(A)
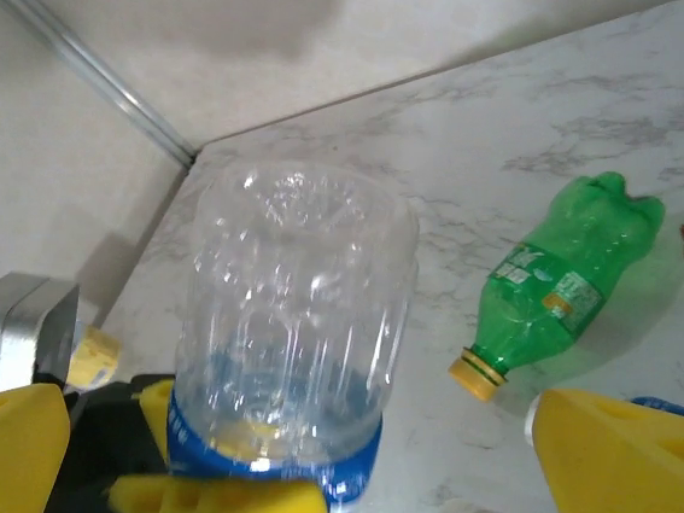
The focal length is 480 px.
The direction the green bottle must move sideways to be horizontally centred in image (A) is left.
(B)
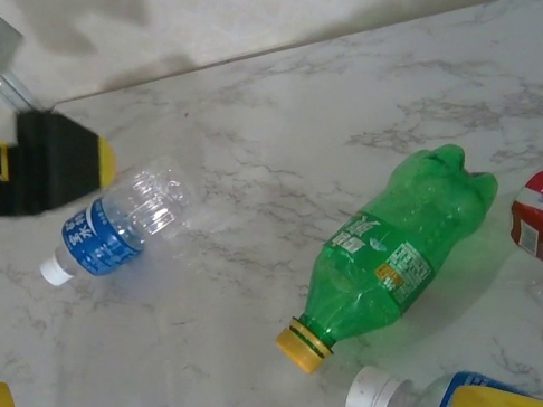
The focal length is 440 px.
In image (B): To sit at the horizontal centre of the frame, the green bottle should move left.
